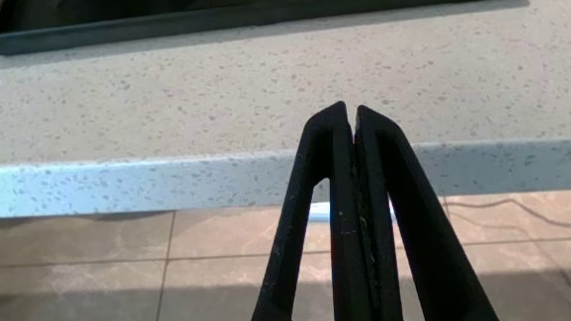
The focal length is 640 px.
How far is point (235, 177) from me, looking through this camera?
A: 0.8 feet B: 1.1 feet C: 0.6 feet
B
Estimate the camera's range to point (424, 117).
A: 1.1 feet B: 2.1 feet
A
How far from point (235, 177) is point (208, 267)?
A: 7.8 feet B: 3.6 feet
B
